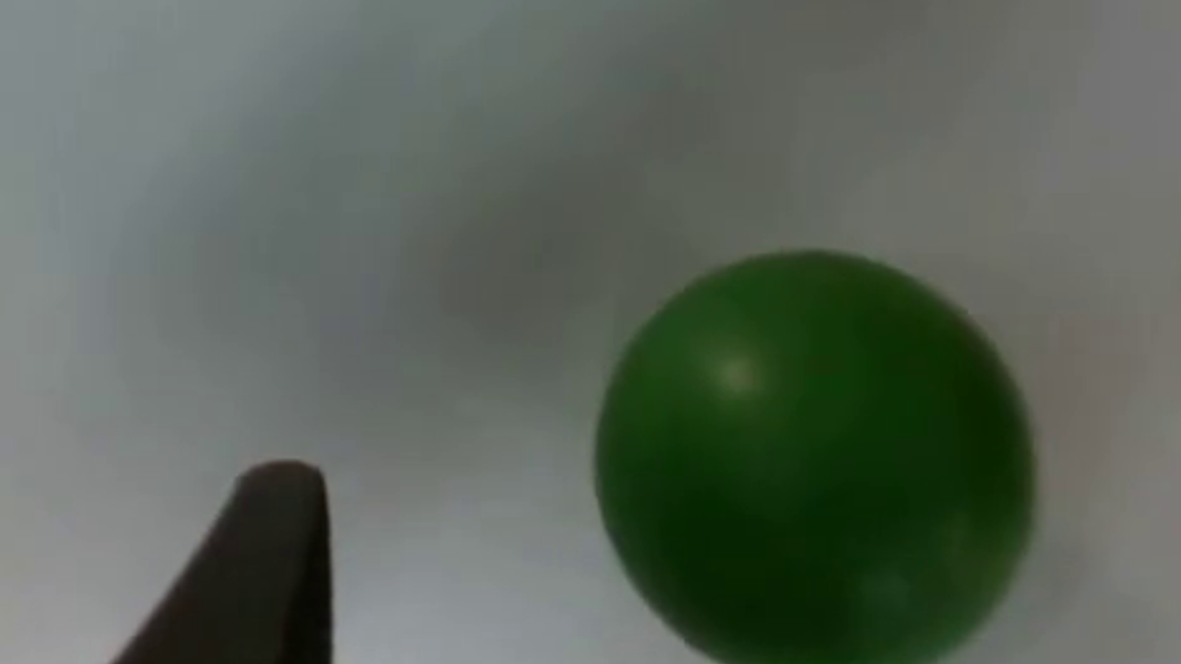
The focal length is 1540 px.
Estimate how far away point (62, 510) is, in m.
0.179
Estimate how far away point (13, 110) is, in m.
0.183
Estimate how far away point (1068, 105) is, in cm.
18.6
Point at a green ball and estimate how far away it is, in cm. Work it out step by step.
Pixel: (819, 465)
Edge pixels: (667, 621), (966, 322)
Apparent span = sqrt((966 - 667)^2 + (621 - 322)^2) = 423 px
Actual span ≈ 4.3 cm
Depth = focal length * actual span / apparent span = 1540 * 4.3 / 423 = 15.7 cm
